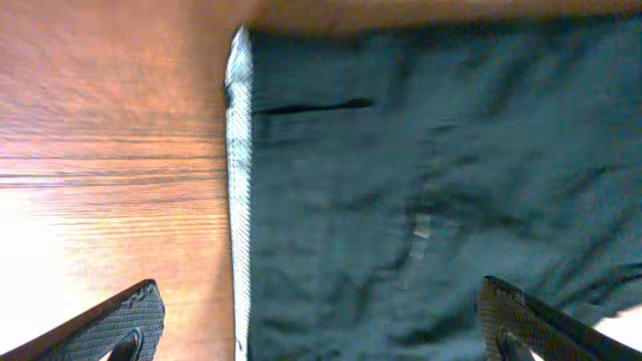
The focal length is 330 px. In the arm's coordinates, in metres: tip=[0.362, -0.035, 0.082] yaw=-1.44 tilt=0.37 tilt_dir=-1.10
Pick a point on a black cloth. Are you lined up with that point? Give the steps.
Black cloth: at (446, 134)
Going straight down, the gripper lands at: (261, 187)
Gap right in the image ≈ 0.121 m
Gap up in the image ≈ 0.023 m
Image right, in the arm's axes = (cos(yaw), sin(yaw)) = (cos(-1.44), sin(-1.44)) = (0.130, -0.991)
Image up, in the arm's axes = (-sin(yaw), cos(yaw)) = (0.991, 0.130)
Move = gap right × image right + gap up × image up = 0.121 × (0.130, -0.991) + 0.023 × (0.991, 0.130) = (0.039, -0.117) m
Target = tip + move = (0.362, -0.035) + (0.039, -0.117) = (0.401, -0.152) m
Length of the move = √(0.039² + (-0.117)²) = 0.123 m
Lined up (within 0.02 m)? 0.123 ≥ 0.02, so no
